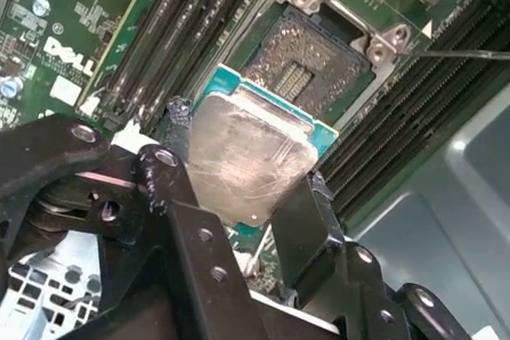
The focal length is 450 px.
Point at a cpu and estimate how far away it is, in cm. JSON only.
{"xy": [249, 156], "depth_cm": 14.5}
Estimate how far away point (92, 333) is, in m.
0.065
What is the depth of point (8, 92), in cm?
23.4
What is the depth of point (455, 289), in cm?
20.0
